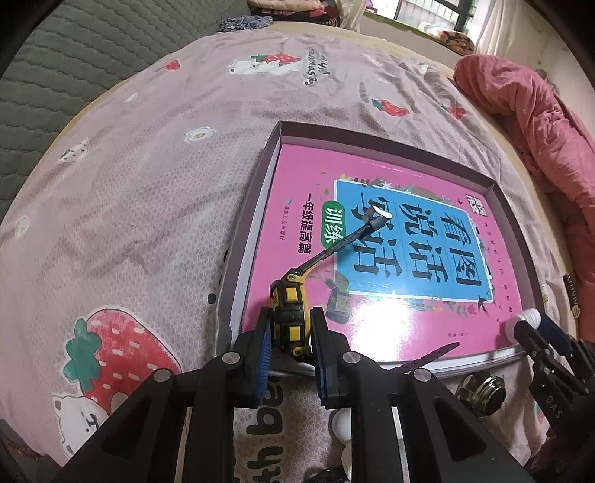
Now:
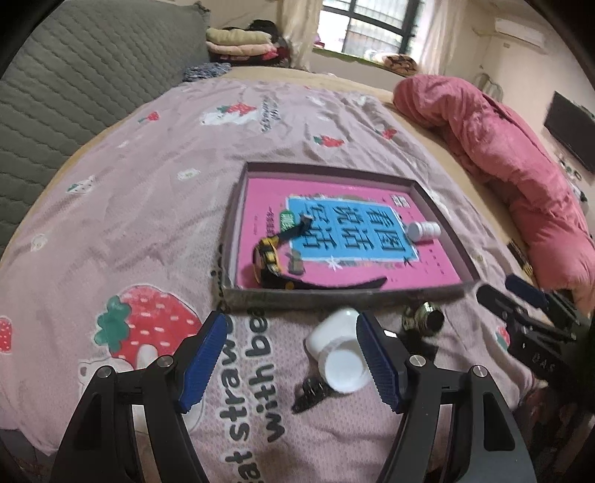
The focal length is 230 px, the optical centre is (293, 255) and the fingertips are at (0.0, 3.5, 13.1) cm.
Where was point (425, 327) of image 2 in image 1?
[484, 405]
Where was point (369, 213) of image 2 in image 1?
[444, 220]
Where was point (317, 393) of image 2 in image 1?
out of view
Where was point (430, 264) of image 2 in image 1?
[503, 309]
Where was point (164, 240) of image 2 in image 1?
[149, 236]
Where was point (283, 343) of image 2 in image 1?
[301, 420]
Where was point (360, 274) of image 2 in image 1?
[428, 324]
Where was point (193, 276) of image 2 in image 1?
[183, 300]
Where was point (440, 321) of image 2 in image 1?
[501, 401]
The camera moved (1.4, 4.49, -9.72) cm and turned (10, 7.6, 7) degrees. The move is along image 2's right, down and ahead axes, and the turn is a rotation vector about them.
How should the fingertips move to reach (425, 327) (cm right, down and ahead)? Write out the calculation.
Same point in image 1: (484, 405)
Lens distortion: too large to triangulate
Estimated depth ≈ 19.3 cm
Right of the camera ≈ 13.1 cm
Down from the camera ≈ 7.1 cm
From the fingertips = (right, down, depth) - fingertips = (13.1, 7.1, 19.3) - (0.0, 3.5, 13.1) = (13.1, 3.6, 6.2) cm
Between the fingers? no
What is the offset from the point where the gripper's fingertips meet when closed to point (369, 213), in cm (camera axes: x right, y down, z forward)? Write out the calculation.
Same point in image 1: (444, 220)
Lens distortion: too large to triangulate
Estimated depth ≈ 32.1 cm
Right of the camera ≈ 11.2 cm
Down from the camera ≈ -6.1 cm
From the fingertips = (right, down, depth) - fingertips = (11.2, -6.1, 32.1) - (0.0, 3.5, 13.1) = (11.2, -9.6, 19.0) cm
Between the fingers? no
